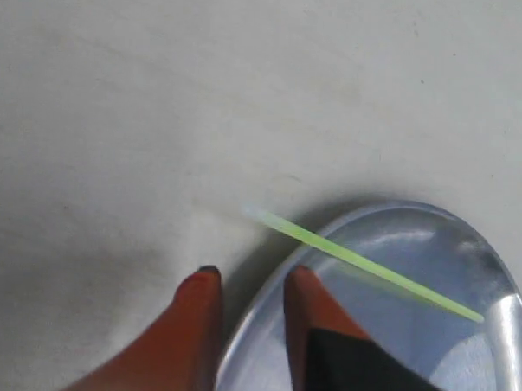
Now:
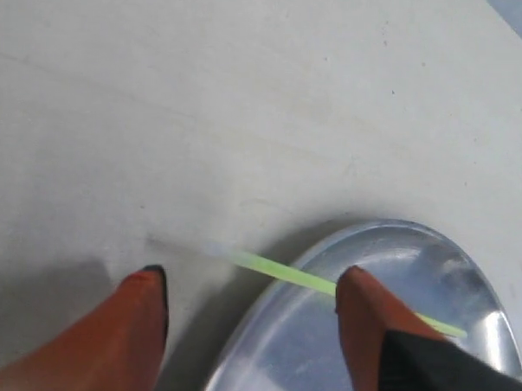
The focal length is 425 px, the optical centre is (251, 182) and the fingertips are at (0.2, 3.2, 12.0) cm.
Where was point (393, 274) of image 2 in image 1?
[411, 250]
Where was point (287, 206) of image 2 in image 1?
[315, 183]
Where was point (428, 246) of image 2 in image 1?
[446, 228]
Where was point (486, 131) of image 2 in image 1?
[517, 123]
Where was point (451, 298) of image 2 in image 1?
[467, 277]
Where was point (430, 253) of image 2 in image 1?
[447, 235]
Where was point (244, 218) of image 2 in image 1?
[276, 190]
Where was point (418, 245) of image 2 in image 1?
[436, 226]
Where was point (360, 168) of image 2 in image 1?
[386, 152]
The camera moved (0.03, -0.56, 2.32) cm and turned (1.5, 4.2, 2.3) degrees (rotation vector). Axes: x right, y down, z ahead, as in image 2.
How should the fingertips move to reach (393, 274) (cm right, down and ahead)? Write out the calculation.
Same point in image 1: (411, 250)
Lens distortion: small
Corrected for the turn = (411, 250) rotated by (-1.5, -4.2, -2.3) degrees = (380, 254)
Parallax in y = 254 - 274 = -20 px
Pixels from centre = 254 - 182 = 72 px
Depth = (focal length * move down - pixels from centre * move ahead) / parallax = (425 * (-0.56) - 72 * 2.32) / (-20) = (-238 - 167.04) / (-20) = -405.04 / (-20) = 20.3 cm
Right of the camera = (x - centre x) * depth / focal length = (393 - 251) * 20.3 / 425 = 6.8 cm
Down from the camera = (y - centre y) * depth / focal length = (274 - 182) * 20.3 / 425 = 4.4 cm
From the fingertips = (right, down, depth) - fingertips = (6.8, 4.4, 20.3) - (0.2, 3.2, 12.0) = (6.6, 1.2, 8.3) cm
Between the fingers? no
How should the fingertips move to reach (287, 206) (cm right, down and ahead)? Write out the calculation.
Same point in image 1: (315, 183)
Lens distortion: small
Corrected for the turn = (315, 183) rotated by (-1.5, -4.2, -2.3) degrees = (284, 192)
Parallax in y = 192 - 206 = -14 px
Pixels from centre = 192 - 182 = 10 px
Depth = (focal length * move down - pixels from centre * move ahead) / parallax = (425 * (-0.56) - 10 * 2.32) / (-14) = (-238 - 23.2) / (-14) = -261.2 / (-14) = 18.7 cm
Right of the camera = (x - centre x) * depth / focal length = (287 - 251) * 18.7 / 425 = 1.6 cm
Down from the camera = (y - centre y) * depth / focal length = (206 - 182) * 18.7 / 425 = 1.1 cm
From the fingertips = (right, down, depth) - fingertips = (1.6, 1.1, 18.7) - (0.2, 3.2, 12.0) = (1.4, -2.1, 6.7) cm
Between the fingers? no
